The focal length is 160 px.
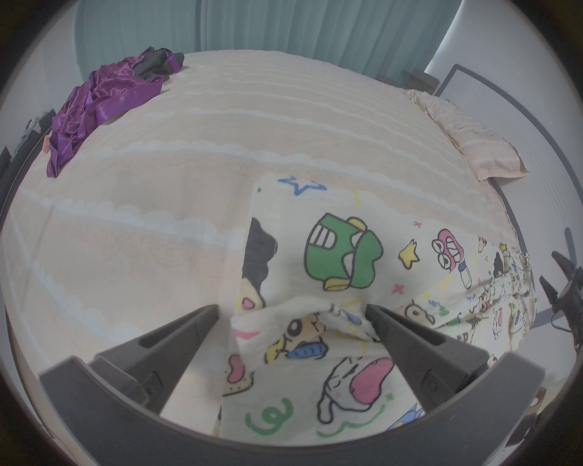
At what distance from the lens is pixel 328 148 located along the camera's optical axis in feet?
0.477

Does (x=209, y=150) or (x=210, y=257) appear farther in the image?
(x=209, y=150)

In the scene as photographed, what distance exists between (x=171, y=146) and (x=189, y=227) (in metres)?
0.098

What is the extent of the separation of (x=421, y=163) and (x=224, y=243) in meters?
0.283

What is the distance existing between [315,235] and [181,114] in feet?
0.718

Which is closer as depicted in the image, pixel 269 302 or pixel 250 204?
pixel 269 302

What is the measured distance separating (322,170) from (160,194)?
0.425 feet

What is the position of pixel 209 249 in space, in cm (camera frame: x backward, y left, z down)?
(-8.5, 4.6, 0.9)

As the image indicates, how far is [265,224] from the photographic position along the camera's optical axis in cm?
9.7

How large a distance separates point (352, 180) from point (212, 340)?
152 mm

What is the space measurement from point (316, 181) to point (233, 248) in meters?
0.080

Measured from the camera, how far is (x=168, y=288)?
0.071m

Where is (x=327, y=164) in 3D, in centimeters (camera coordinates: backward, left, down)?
(-13.3, -3.3, -6.2)

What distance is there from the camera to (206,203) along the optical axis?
3.81 inches

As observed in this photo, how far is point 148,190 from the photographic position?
0.304 ft

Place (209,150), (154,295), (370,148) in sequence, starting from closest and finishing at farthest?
(154,295) → (209,150) → (370,148)

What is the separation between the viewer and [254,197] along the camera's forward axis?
0.105m

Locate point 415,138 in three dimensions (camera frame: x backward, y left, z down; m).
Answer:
(-0.237, -0.256, -0.194)

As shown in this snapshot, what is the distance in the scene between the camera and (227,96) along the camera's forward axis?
17.6 cm

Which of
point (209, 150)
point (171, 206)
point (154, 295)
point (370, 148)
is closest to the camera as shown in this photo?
point (154, 295)

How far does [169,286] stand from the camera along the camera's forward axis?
0.234 ft

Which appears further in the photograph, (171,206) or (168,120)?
(168,120)

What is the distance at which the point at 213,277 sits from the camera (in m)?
0.079
